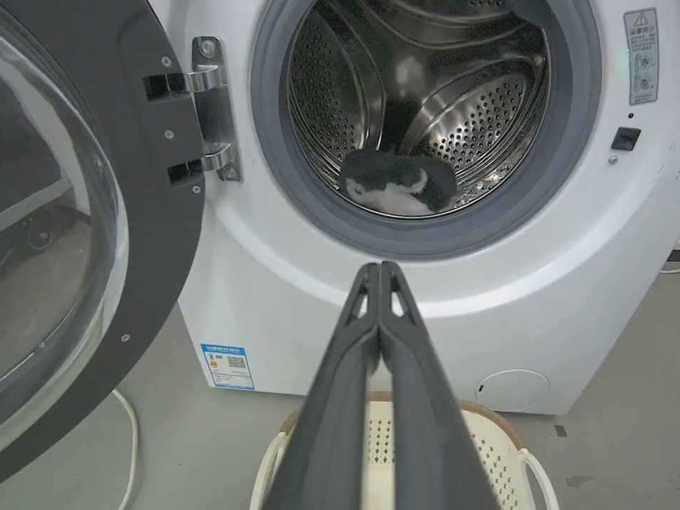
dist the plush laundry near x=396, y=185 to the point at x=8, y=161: 15.0 inches
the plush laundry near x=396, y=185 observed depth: 18.8 inches
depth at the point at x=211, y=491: 20.2 inches
